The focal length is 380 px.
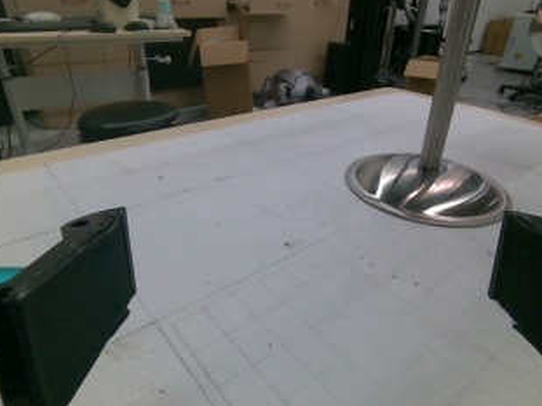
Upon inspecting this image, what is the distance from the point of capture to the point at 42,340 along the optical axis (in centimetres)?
6.3

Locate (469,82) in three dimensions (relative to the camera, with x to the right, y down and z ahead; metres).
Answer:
(1.699, -1.028, 3.201)

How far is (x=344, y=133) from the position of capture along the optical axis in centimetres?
51.4

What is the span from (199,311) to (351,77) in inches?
104.09

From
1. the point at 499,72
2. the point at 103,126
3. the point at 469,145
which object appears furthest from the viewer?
the point at 499,72

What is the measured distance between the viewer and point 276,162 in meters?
0.41

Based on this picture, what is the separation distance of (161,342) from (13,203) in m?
0.21

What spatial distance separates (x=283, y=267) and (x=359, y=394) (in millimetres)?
98

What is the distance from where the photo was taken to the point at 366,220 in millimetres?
311

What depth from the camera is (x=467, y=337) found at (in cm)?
20.4

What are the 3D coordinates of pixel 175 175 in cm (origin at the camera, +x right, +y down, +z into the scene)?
(-9.4, -2.7, 37.2)

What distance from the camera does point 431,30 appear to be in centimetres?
303.7

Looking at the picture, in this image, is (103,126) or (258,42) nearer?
(103,126)

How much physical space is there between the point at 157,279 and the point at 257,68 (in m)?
2.47

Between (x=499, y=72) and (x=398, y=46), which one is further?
(x=499, y=72)

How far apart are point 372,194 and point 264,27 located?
93.76 inches

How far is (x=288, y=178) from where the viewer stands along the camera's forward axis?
1.239 feet

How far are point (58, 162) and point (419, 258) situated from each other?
14.06 inches

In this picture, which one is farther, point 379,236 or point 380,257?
point 379,236

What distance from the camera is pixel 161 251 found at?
0.27 meters

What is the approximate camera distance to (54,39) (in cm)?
130.9

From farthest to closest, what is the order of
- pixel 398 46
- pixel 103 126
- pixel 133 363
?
pixel 398 46
pixel 103 126
pixel 133 363

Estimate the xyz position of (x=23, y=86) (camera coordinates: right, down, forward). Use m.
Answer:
(-1.029, -0.486, 1.559)
